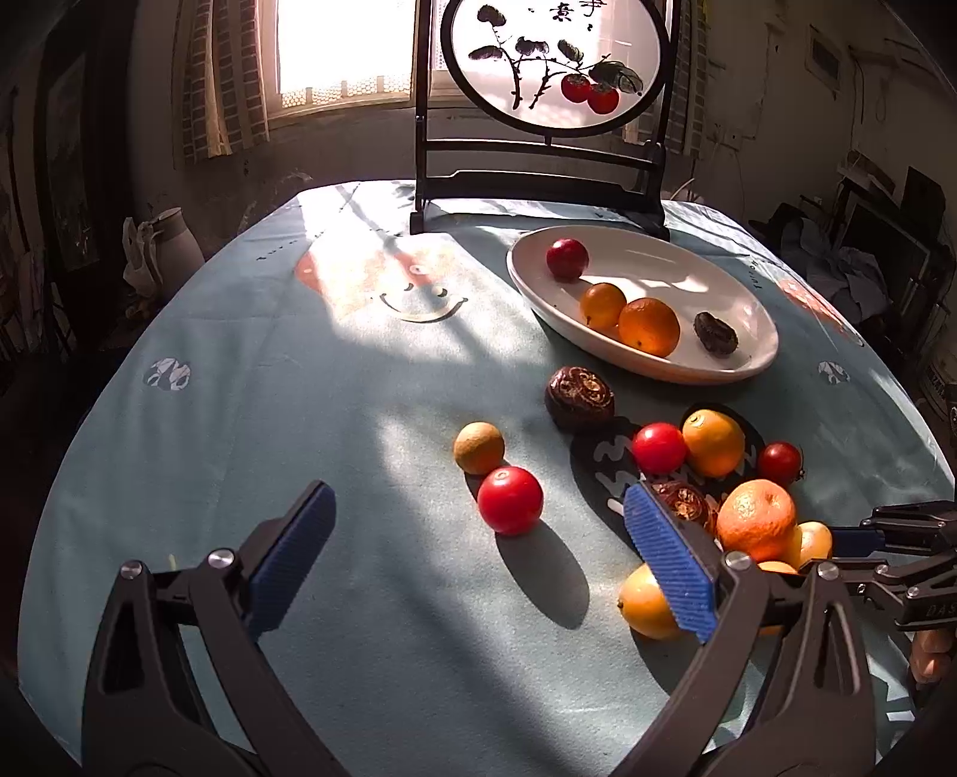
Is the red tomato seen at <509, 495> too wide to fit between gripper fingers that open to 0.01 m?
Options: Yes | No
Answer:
Yes
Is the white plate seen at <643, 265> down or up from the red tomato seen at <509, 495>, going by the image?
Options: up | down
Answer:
up
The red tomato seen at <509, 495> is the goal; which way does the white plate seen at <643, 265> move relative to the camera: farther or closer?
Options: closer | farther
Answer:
closer
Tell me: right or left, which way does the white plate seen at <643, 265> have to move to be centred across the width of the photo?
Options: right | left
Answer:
left
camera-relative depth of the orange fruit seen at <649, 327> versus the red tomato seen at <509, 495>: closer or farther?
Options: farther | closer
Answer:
farther
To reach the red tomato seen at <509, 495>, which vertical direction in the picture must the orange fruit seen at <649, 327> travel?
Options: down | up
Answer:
down
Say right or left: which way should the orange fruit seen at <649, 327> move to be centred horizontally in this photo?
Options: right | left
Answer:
left
